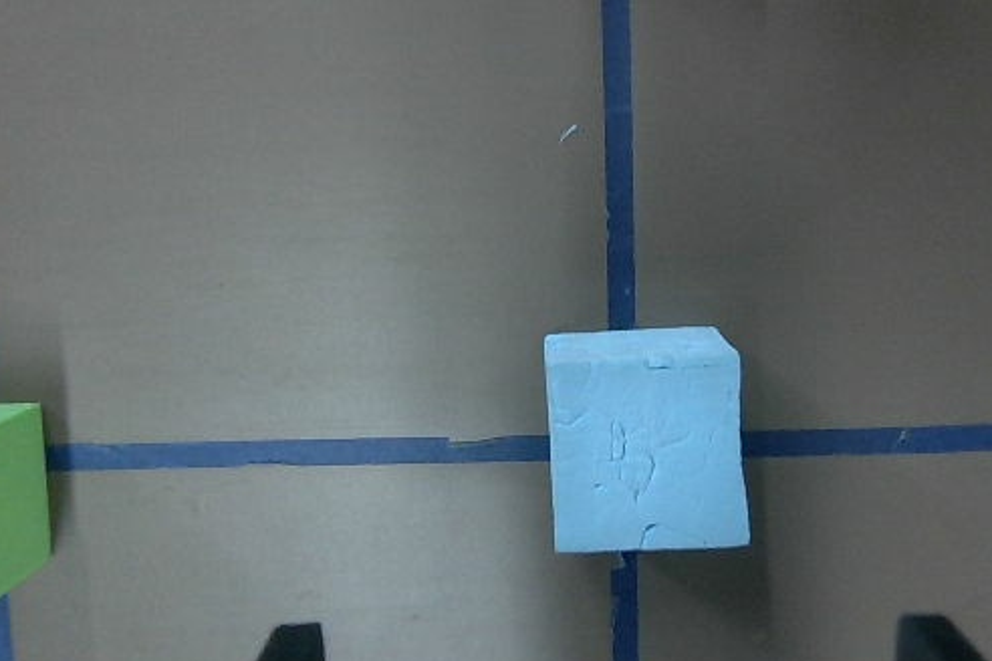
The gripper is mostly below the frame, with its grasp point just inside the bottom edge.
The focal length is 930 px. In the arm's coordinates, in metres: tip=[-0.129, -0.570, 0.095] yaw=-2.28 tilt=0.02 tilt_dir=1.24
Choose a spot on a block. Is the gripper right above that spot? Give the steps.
Block: pixel (644, 402)
Where the gripper would land: (582, 456)
Error right in the image ≈ 0.018 m
Error up in the image ≈ 0.016 m
Image right, in the arm's axes = (cos(yaw), sin(yaw)) = (cos(-2.28), sin(-2.28)) = (-0.651, -0.759)
Image up, in the arm's axes = (-sin(yaw), cos(yaw)) = (0.759, -0.651)
Move = error right · image right + error up · image up = 0.018 · (-0.651, -0.759) + 0.016 · (0.759, -0.651) = (0.000, -0.024) m
New position = tip + move = (-0.129, -0.570) + (0.000, -0.024) = (-0.129, -0.594) m
Length of the move = √(0.000² + (-0.024)²) = 0.024 m
Lined up (within 0.02 m)? 0.024 ≥ 0.02, so no
